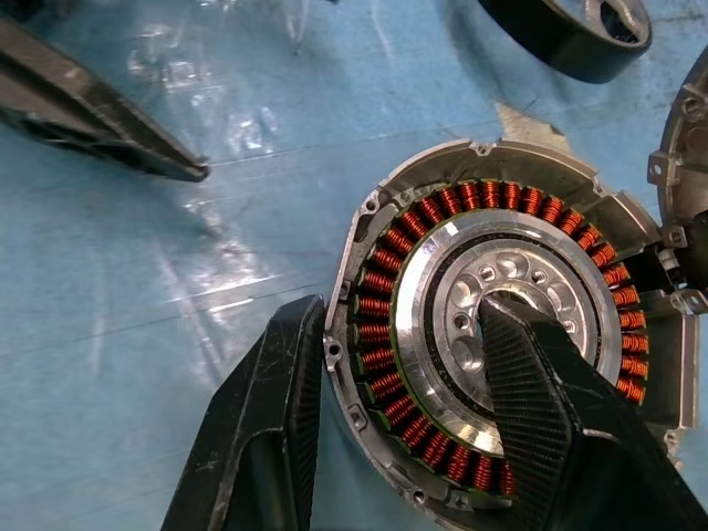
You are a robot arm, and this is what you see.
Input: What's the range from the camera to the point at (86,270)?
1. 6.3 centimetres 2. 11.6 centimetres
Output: 2
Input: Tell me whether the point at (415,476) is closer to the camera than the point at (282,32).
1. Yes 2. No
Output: 1
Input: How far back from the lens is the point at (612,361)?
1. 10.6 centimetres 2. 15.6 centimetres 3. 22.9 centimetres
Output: 1
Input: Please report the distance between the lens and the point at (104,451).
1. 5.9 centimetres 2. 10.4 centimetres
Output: 2
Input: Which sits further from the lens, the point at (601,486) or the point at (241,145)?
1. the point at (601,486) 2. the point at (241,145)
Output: 2
